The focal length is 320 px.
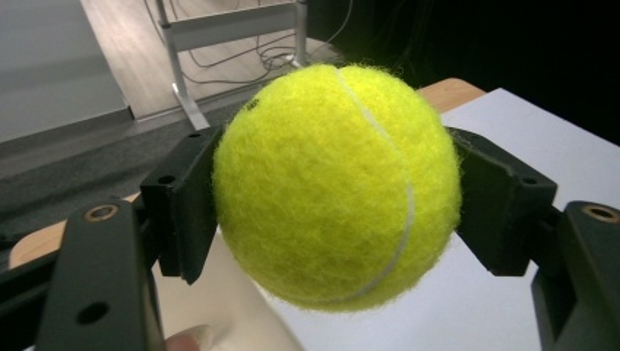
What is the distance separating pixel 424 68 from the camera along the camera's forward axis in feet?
5.104

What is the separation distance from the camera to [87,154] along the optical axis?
1408mm

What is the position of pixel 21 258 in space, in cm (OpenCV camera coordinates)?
(-32.0, 9.1, 35.0)

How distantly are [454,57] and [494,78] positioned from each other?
21.7cm

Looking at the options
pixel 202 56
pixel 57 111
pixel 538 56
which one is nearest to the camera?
pixel 538 56

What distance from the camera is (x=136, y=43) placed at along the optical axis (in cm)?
228.3

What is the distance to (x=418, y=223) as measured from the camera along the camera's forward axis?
74 mm

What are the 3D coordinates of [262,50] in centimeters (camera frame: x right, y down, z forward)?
(-34.4, -91.0, 229.7)

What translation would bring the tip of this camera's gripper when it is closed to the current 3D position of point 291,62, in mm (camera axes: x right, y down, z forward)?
(-125, -752, 2002)

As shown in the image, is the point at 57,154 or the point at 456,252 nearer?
the point at 456,252

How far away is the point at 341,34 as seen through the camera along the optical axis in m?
1.960

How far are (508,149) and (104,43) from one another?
2.671m

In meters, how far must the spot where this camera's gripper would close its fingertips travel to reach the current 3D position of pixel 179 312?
0.243

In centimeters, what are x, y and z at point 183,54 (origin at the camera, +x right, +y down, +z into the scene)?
(-87.0, -83.3, 217.3)

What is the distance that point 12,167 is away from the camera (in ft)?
4.359

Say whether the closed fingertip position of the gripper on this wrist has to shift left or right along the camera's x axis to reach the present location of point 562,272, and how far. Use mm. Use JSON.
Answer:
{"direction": "right", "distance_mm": 51}

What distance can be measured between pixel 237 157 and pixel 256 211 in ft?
0.049

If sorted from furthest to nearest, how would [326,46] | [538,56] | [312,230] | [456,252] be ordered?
[326,46] → [538,56] → [456,252] → [312,230]

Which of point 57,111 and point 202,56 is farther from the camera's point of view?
point 202,56

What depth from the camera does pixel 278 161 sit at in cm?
7.4

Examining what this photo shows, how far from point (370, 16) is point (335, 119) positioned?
1.907 meters

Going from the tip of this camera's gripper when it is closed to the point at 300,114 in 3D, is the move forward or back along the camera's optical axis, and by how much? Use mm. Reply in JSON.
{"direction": "back", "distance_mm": 34}

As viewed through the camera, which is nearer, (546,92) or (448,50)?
(546,92)

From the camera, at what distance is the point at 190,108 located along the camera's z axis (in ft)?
5.332

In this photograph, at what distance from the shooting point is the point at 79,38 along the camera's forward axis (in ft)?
4.107

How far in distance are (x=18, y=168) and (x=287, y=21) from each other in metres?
1.514

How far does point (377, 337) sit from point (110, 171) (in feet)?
4.598
